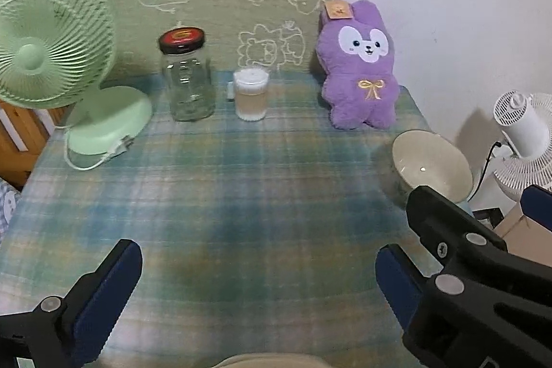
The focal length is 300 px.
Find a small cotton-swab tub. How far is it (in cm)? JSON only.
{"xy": [252, 95], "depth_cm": 43.9}
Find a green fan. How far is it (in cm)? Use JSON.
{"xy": [48, 55], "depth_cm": 25.3}
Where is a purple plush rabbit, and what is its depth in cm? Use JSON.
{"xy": [360, 69], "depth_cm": 41.9}
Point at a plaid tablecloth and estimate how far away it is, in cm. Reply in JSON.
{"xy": [254, 189], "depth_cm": 38.4}
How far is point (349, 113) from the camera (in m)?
0.44
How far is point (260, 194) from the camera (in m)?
0.38
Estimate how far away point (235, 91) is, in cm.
44.7
